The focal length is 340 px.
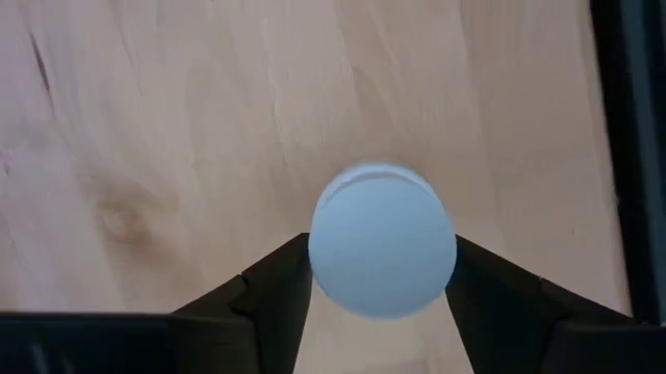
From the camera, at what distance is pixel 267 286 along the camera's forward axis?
0.069 meters

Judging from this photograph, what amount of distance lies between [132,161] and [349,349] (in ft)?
0.445

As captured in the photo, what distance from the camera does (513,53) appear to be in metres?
0.136

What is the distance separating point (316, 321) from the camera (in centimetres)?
16.1

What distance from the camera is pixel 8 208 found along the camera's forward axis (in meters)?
0.164

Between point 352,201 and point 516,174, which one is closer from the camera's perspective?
point 352,201

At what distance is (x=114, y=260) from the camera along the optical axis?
0.539 feet

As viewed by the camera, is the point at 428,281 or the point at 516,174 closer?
the point at 428,281

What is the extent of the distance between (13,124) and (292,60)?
13.7cm

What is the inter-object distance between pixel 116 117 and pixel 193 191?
0.159ft

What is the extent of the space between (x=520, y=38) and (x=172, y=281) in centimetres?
18.9

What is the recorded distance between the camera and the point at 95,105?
6.00 inches

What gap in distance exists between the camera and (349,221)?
7.7cm

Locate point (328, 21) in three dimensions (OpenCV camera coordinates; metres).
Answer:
(-0.003, -0.070, 0.139)

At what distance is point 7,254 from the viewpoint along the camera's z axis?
6.63 inches

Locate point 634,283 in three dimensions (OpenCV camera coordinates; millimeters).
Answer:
(131, 41, 146)

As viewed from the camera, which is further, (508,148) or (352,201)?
(508,148)

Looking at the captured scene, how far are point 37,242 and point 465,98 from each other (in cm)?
21.4

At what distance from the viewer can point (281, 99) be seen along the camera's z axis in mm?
146

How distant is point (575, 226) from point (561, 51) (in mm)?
74

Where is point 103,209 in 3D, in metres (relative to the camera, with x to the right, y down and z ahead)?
(-0.112, 0.009, 0.160)
